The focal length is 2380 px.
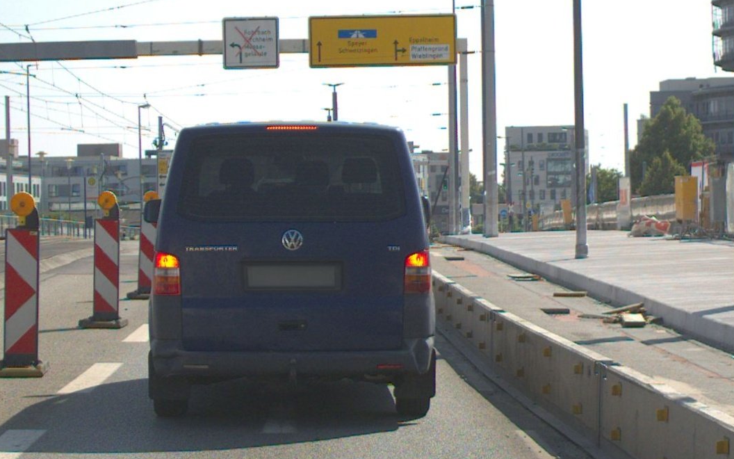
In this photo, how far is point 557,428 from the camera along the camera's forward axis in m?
15.5

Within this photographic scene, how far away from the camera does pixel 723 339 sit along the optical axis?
25353 millimetres

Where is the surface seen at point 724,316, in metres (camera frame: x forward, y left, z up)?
(25.86, -3.88, -0.94)

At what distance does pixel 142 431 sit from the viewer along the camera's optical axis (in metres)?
15.1

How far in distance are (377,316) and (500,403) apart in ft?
8.30

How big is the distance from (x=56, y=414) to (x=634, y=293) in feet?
59.0

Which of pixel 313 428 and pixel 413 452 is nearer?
pixel 413 452

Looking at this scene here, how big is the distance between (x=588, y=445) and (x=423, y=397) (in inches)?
55.7

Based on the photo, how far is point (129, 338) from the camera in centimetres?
2419

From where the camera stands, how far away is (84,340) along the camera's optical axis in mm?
24059

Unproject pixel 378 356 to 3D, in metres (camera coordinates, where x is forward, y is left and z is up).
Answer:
(14.85, -0.07, -0.79)

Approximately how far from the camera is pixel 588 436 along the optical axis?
14627mm

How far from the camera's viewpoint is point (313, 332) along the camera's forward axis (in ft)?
48.4

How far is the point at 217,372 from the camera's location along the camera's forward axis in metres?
14.8

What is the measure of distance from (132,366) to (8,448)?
6241 millimetres

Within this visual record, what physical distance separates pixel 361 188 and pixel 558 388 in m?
2.10

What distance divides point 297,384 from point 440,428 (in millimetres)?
1080

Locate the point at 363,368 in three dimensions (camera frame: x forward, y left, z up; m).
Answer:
(14.78, 0.02, -0.86)

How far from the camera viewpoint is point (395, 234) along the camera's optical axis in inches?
586

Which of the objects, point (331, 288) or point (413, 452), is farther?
point (331, 288)
